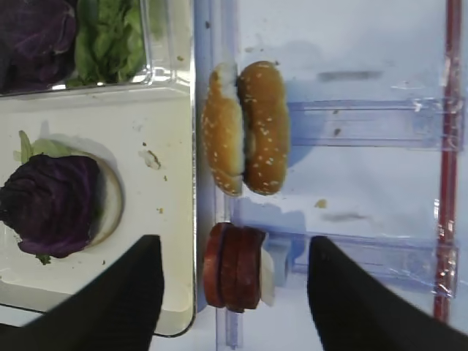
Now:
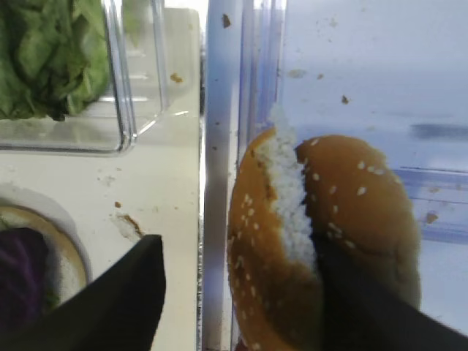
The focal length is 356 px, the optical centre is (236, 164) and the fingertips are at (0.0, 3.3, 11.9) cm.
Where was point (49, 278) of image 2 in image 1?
[98, 196]
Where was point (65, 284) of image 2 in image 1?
[108, 199]
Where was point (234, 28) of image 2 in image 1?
[212, 28]
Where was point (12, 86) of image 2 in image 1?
[88, 62]
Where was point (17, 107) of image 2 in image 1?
[90, 75]
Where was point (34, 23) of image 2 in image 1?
[103, 30]
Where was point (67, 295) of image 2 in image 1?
[109, 208]
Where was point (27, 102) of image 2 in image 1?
[96, 72]
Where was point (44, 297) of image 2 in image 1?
[94, 205]
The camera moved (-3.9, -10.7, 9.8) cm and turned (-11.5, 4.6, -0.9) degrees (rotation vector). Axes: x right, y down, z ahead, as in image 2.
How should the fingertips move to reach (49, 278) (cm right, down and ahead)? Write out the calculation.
Same point in image 1: (98, 196)
Lens distortion: small
Without the rotation = (98, 196) rotated by (11.5, -4.6, 0.9) degrees = (64, 122)
Parallax in y = 122 - 278 = -156 px
Pixels from centre = 122 - 164 = -42 px
Depth = (focal length * move down - pixels from centre * move ahead) / parallax = (356 * (-10.7) - (-42) * 9.8) / (-156) = (-3809.2 - (-411.6)) / (-156) = -3397.6 / (-156) = 21.8 cm
Right of the camera ~ -11.3 cm
Down from the camera ~ 6.9 cm
From the fingertips = (right, down, depth) - fingertips = (-11.3, 6.9, 21.8) - (0.0, 3.3, 11.9) = (-11.3, 3.6, 9.9) cm
If I closed now, would that point be between the fingertips? no
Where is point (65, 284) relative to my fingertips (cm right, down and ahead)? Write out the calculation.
Same point in image 1: (108, 199)
Lens distortion: small
Without the rotation = (108, 199) rotated by (11.5, -4.6, 0.9) degrees = (74, 125)
Parallax in y = 125 - 284 = -159 px
Pixels from centre = 125 - 164 = -39 px
Depth = (focal length * move down - pixels from centre * move ahead) / parallax = (356 * (-10.7) - (-39) * 9.8) / (-159) = (-3809.2 - (-382.2)) / (-159) = -3427 / (-159) = 21.6 cm
Right of the camera ~ -10.2 cm
Down from the camera ~ 7.2 cm
From the fingertips = (right, down, depth) - fingertips = (-10.2, 7.2, 21.6) - (0.0, 3.3, 11.9) = (-10.2, 3.9, 9.7) cm
If I closed now, would that point be between the fingertips? no
